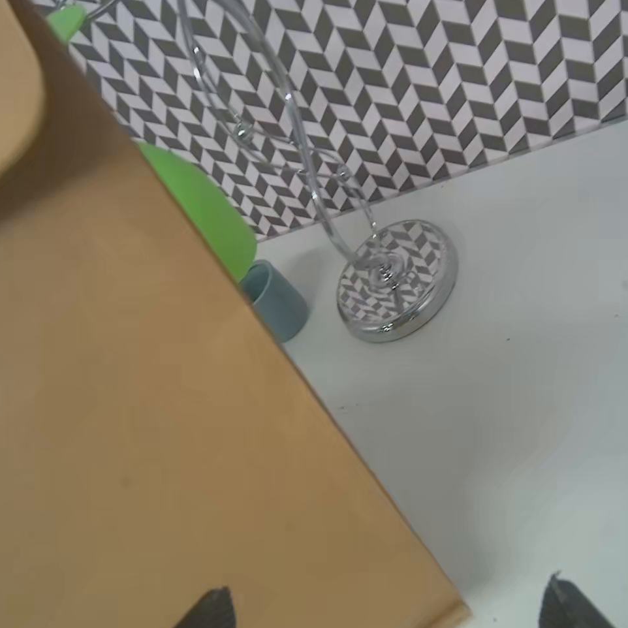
To be in line with the grey-blue cup seen at 272,282, the fingertips should slide 98 mm to the left.
The along-axis distance from the fingertips to the grey-blue cup seen at 272,282 works out to 429 mm.
